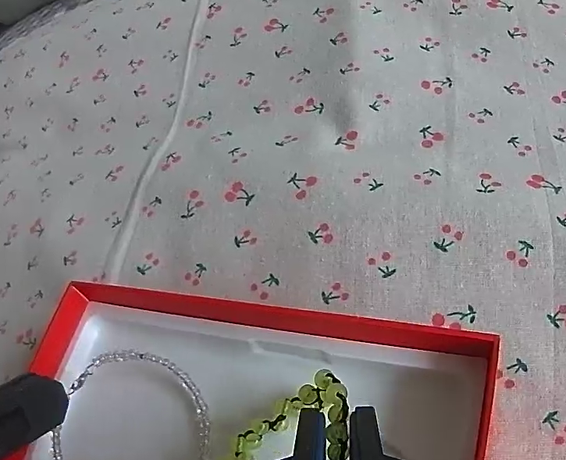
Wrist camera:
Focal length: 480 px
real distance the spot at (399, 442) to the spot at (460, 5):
27.9 centimeters
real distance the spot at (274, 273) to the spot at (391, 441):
10.8 centimeters
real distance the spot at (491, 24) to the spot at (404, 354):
23.7 centimeters
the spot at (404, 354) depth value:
14.8 centimeters
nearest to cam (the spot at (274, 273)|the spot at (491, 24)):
The spot at (274, 273)
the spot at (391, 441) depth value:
13.4 centimeters
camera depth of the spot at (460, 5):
28.5 centimeters
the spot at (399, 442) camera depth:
13.3 centimeters
